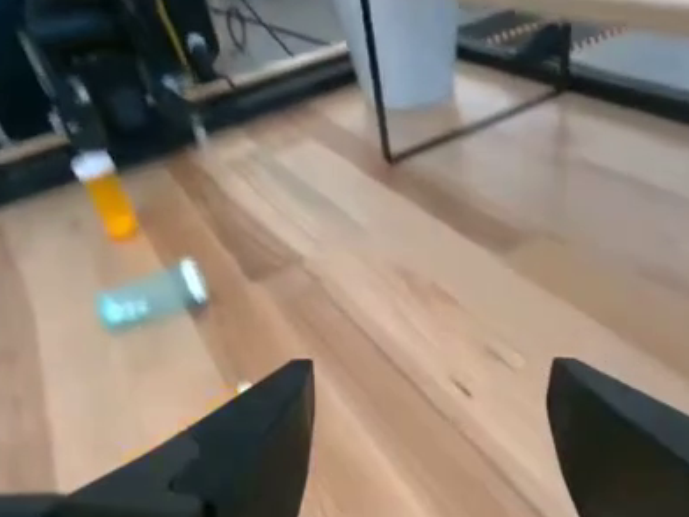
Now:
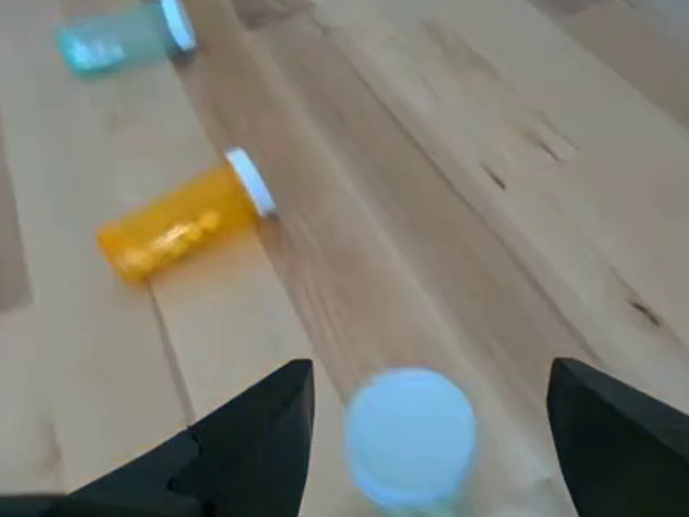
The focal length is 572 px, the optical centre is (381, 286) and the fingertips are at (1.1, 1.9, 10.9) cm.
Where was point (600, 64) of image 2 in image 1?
[539, 289]
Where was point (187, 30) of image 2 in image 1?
[201, 286]
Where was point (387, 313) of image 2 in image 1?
[379, 514]
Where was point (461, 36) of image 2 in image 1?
[426, 275]
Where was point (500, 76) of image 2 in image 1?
[462, 306]
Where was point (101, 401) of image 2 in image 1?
out of view
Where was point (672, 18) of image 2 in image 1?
[592, 248]
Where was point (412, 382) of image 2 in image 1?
out of view
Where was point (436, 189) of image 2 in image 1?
[415, 402]
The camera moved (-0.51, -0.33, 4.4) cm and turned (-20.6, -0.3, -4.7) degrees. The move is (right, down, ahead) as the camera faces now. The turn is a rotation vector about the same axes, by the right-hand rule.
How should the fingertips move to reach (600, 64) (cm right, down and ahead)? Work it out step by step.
Same point in image 1: (539, 289)
Lens distortion: small
Corrected for the turn = (539, 289) rotated by (20.6, 0.3, 4.7) degrees = (560, 89)
Disparity in x = 560 - 600 = -40 px
Pixels from centre = 560 - 381 = 179 px
Depth = (focal length * move right - pixels from centre * move ahead) / disparity = (572 * (-0.51) - 179 * 4.4) / (-40) = (-291.72 - 787.6) / (-40) = -1079.32 / (-40) = 27.0 cm
Right of the camera = (x - centre x) * depth / focal length = (600 - 381) * 27.0 / 572 = 10.3 cm
Down from the camera = (y - centre y) * depth / focal length = (64 - 286) * 27.0 / 572 = -10.5 cm
Offset = (right, down, depth) - fingertips = (10.3, -10.5, 27.0) - (1.1, 1.9, 10.9) = (9.2, -12.4, 16.1) cm
If I closed now, would that point be between the fingertips? no
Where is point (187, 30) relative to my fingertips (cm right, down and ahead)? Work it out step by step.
Same point in image 1: (201, 286)
Lens distortion: small, but there's too little parallax to triangulate reliably
Estimated depth ≈ 29.1 cm
Right of the camera ≈ -10.0 cm
Down from the camera ≈ -13.1 cm
Offset = (right, down, depth) - fingertips = (-10.0, -13.1, 29.1) - (1.1, 1.9, 10.9) = (-11.1, -15.0, 18.2) cm
If I closed now, would that point be between the fingertips? no
